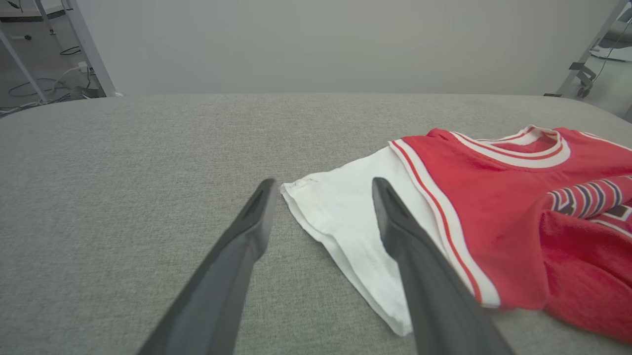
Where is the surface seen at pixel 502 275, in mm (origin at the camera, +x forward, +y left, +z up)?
(142, -114, -65)

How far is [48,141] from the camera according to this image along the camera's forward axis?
23.7 cm

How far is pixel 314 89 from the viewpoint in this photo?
607 millimetres

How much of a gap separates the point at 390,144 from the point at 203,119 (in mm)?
212

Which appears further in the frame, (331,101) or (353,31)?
(353,31)

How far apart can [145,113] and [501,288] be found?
375 millimetres

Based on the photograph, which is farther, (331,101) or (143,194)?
(331,101)

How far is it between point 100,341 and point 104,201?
0.104 meters

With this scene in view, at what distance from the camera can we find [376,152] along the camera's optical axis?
0.243m

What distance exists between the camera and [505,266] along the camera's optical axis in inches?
5.72

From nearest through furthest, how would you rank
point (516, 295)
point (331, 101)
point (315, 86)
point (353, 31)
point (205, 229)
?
point (516, 295) → point (205, 229) → point (331, 101) → point (353, 31) → point (315, 86)

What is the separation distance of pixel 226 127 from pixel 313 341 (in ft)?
0.718

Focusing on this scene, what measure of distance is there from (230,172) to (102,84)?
0.590 m

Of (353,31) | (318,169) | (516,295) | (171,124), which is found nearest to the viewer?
(516,295)

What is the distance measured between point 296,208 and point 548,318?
181mm

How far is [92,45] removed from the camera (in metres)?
0.495

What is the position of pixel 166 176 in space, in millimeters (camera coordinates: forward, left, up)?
(204, 128, -6)

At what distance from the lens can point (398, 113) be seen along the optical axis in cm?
32.3

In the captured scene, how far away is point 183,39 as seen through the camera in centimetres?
50.6

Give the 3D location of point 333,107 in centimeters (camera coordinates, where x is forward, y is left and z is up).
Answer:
(32.6, -2.4, 8.4)

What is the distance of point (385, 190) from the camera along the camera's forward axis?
0.095 meters

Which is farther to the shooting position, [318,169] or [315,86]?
[315,86]

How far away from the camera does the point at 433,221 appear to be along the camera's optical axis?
183 millimetres
